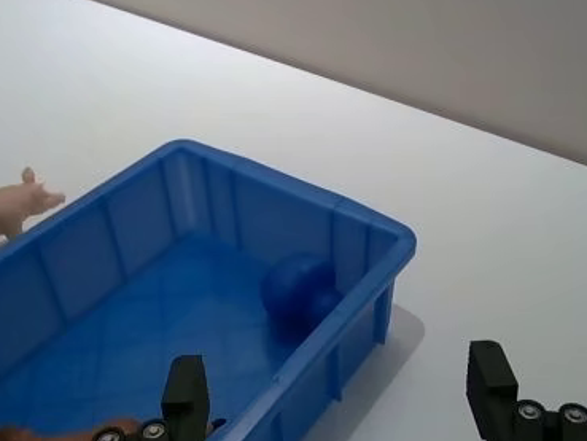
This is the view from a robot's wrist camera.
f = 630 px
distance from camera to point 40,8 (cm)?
About 78.1 cm.
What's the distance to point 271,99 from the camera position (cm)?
Roughly 59.2 cm from the viewpoint.
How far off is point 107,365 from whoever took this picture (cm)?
Depth: 35.7 cm.
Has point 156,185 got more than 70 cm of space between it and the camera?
no
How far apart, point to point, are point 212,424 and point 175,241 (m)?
Roughly 0.147 m in a straight line.
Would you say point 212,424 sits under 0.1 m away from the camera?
no
